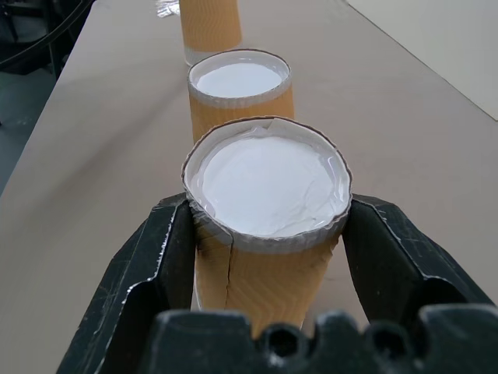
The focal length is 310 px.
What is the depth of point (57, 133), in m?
0.27
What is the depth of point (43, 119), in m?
0.28
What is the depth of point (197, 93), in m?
0.15
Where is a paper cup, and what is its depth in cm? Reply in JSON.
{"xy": [267, 182], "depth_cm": 9.7}
